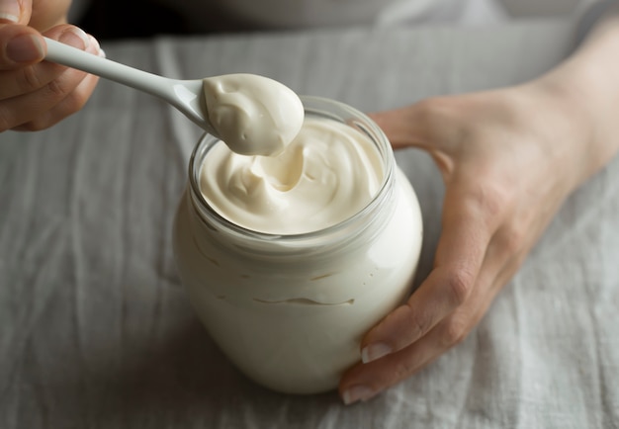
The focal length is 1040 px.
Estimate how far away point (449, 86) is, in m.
0.552
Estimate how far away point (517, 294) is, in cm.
46.1
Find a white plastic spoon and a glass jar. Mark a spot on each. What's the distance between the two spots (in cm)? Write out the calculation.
White plastic spoon: pixel (209, 101), depth ~ 38.2 cm
Glass jar: pixel (299, 275), depth ~ 37.5 cm
Offset in the image plane ~ 7.2 cm
Depth offset = 38.2 - 37.5 = 0.7 cm
Total distance = sqrt(offset in the image plane**2 + depth offset**2) = sqrt(7.2**2 + 0.7**2) = 7.2 cm
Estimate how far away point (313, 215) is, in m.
0.384
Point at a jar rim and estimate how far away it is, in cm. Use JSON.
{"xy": [318, 111], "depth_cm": 43.1}
